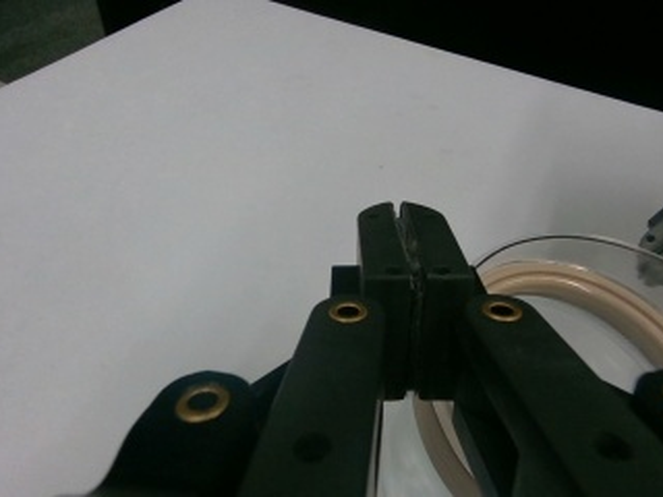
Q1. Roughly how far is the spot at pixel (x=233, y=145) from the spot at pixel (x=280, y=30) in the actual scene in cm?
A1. 19.3 centimetres.

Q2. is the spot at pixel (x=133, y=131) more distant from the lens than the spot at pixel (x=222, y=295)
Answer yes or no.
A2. Yes.

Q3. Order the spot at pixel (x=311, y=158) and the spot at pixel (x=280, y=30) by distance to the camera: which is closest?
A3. The spot at pixel (x=311, y=158).

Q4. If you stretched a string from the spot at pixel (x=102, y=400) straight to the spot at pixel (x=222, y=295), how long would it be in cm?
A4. 6.9 centimetres.

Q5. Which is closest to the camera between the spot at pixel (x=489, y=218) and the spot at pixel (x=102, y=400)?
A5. The spot at pixel (x=102, y=400).

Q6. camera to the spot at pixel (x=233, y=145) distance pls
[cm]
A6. 31.4 centimetres.

